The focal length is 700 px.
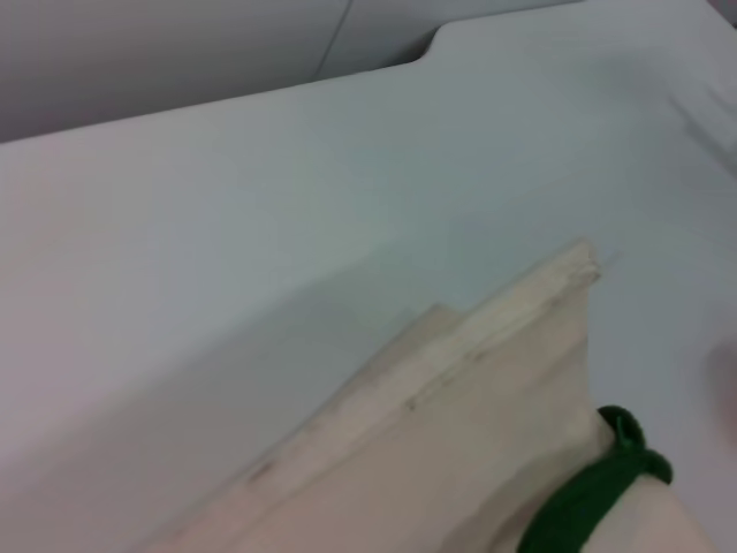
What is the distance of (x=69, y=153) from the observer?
271mm

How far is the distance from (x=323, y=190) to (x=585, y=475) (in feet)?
0.53

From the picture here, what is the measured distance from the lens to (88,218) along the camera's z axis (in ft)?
0.85

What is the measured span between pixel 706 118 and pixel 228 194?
1.289 ft

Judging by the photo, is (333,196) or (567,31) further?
(567,31)

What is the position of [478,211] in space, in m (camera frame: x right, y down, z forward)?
(0.059, -0.035, 0.354)

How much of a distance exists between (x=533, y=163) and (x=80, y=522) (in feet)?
0.97

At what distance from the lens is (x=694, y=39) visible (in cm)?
59.7

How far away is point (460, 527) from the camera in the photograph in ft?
0.83

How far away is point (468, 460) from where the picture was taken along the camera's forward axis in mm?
268

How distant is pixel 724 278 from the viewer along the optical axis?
412mm

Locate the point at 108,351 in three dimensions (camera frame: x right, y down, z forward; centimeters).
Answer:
(-8.4, 2.4, 23.4)

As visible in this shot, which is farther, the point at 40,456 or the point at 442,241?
the point at 442,241

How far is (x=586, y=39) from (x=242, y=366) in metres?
0.39

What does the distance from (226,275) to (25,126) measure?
119 millimetres

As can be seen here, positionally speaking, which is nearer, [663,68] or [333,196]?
[333,196]

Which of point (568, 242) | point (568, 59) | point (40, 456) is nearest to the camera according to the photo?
point (40, 456)

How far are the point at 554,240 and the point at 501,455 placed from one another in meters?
0.14

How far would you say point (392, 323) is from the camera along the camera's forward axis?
291 millimetres

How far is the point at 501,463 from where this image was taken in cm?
27.3

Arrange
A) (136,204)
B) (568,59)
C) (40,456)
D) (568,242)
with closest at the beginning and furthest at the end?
(40,456)
(136,204)
(568,242)
(568,59)

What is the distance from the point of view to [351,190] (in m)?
0.32

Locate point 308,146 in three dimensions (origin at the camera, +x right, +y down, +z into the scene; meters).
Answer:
(-0.025, -0.062, 0.328)
